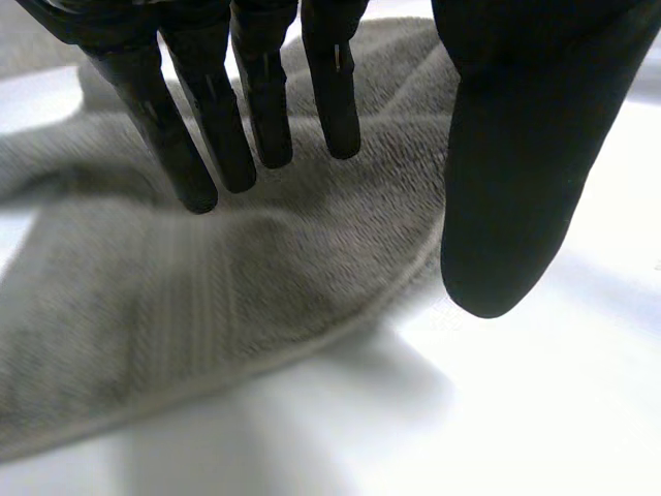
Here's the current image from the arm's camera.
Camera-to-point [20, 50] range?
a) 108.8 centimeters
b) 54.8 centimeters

b

